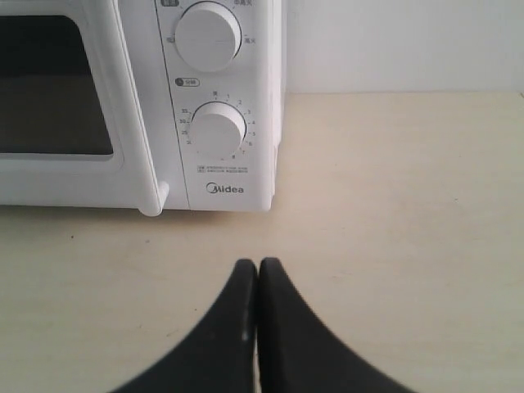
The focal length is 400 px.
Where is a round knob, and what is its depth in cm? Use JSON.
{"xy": [208, 33], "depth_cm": 28.1}
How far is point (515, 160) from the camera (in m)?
0.476
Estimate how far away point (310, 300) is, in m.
0.323
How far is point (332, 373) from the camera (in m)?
0.063
